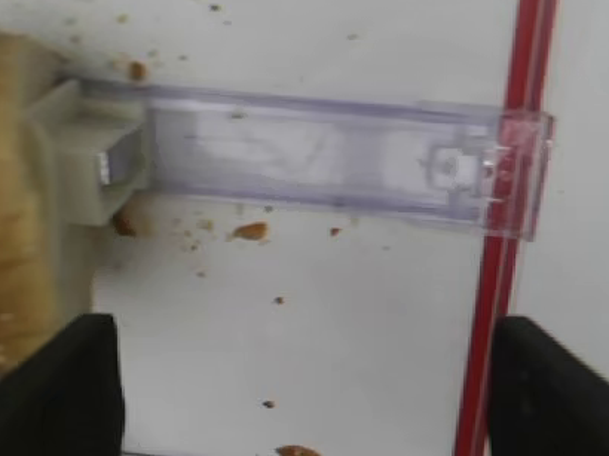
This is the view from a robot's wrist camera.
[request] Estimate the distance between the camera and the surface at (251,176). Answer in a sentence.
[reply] The surface at (251,176) has a depth from the camera of 22.1 cm.
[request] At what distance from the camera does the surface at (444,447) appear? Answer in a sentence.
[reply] The surface at (444,447) sits 25.6 cm from the camera.
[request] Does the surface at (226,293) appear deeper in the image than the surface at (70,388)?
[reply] yes
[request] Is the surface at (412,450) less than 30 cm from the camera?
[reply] yes
